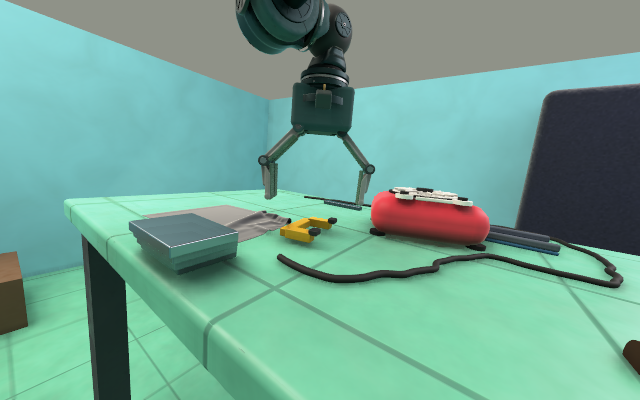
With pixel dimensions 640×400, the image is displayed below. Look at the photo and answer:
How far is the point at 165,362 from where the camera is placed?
1003 mm

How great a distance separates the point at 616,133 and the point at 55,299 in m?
3.325

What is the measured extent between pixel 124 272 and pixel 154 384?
94.8 cm

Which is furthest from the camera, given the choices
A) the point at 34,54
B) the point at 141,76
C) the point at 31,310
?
the point at 141,76

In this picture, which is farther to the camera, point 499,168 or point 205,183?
point 205,183

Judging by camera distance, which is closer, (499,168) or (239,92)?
(499,168)

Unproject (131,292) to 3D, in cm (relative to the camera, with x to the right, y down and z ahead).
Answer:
(-122.7, 60.2, 146.9)

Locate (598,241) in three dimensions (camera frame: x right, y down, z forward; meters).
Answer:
(1.596, 0.238, 1.293)

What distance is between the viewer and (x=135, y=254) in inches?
12.27

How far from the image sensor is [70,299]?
1.352 metres

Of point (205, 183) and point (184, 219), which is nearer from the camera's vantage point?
point (184, 219)

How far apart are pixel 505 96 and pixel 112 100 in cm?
291.3

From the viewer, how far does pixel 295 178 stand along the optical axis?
278.3 cm

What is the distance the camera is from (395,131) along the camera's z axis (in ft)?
6.732

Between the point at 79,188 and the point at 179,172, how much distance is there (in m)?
0.696

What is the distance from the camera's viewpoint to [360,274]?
11.39 inches

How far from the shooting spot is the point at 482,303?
26.5 cm

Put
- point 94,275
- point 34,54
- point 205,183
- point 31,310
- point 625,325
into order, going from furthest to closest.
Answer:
point 205,183 > point 34,54 > point 31,310 > point 94,275 > point 625,325

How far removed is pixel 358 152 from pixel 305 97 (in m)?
0.137

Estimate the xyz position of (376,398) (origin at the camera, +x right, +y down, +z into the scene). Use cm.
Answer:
(3.6, 12.7, 14.4)

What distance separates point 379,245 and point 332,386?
0.310 metres

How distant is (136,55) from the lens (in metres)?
1.808

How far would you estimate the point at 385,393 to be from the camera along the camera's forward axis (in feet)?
0.485
